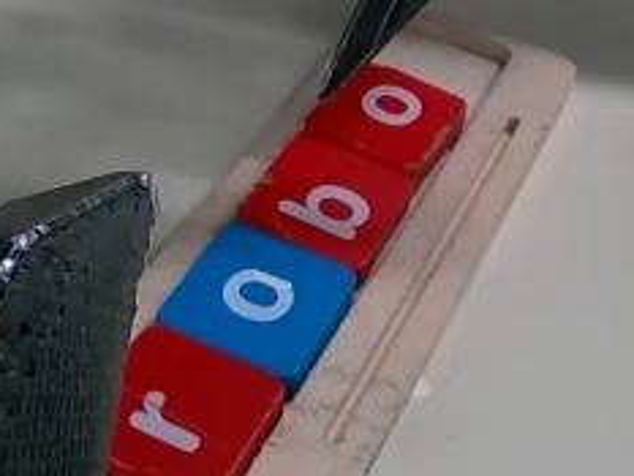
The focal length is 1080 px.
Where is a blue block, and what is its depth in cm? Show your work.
Location: (265, 300)
Edges: (196, 263), (331, 339)
Size in pixels = √((331 − 196)² + (339 − 263)²) = 155 px
Physical size ≈ 3.4 cm
Distance = focal length × physical size ÷ size in pixels = 1080 × 3.4 ÷ 155 = 23.7 cm
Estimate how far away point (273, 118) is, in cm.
28.0
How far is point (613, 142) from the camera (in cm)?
30.3
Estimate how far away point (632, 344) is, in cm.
25.0
